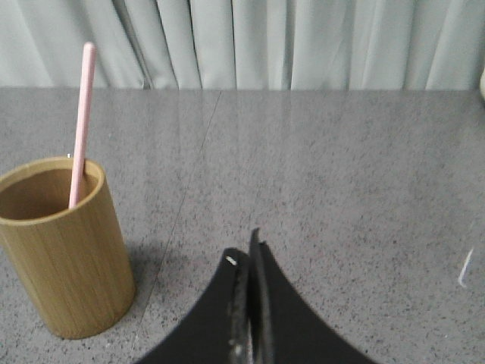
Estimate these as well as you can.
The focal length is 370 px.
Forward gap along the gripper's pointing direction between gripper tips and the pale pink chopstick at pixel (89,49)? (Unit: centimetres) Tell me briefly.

19.1 centimeters along the approach axis.

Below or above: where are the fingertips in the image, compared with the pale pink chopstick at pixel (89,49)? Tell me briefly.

The fingertips appear below the pale pink chopstick at pixel (89,49) in the image.

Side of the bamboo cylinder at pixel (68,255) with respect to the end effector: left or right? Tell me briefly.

Left, that's it.

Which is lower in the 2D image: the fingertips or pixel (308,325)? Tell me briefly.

Pixel (308,325) is lower in the 2D image.

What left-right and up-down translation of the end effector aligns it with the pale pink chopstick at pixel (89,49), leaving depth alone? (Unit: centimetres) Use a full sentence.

The move is 11.5 centimeters to the left and 5.9 centimeters up.

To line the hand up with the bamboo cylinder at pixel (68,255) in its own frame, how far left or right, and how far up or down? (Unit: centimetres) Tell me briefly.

You'd move 12.2 centimeters to the left and 7.3 centimeters down.

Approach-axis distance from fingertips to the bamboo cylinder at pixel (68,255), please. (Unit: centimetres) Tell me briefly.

About 12.4 centimeters.

